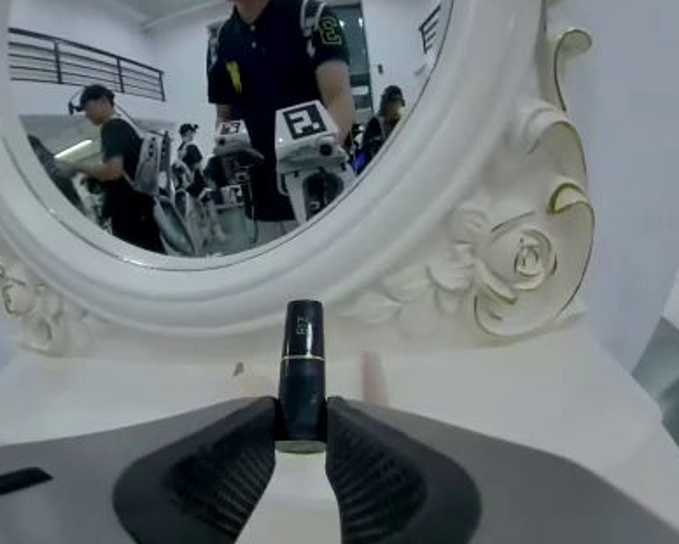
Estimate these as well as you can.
Work out how far the dark lipstick tube at pixel (301, 371) is from the camera's viewpoint. Answer: It's roughly 0.113 meters from the lens.
Work out how far the spot at pixel (216, 425) is from the camera's viewpoint. Answer: It's roughly 0.072 meters from the lens.
Work out how far the spot at pixel (424, 334) is from the camera's viewpoint. Answer: It's roughly 0.230 meters from the lens.
Work out how far the spot at pixel (475, 327) is from the camera's viewpoint. Answer: It's roughly 0.227 meters from the lens.
Work out how far the spot at pixel (382, 209) is from the camera's viewpoint. Answer: It's roughly 0.166 meters from the lens.
Work out how far the spot at pixel (436, 352) is from the camera's viewpoint. Answer: It's roughly 0.240 meters from the lens.
Is the spot at pixel (396, 174) out past 0.07 meters from the camera? (yes/no) Answer: yes
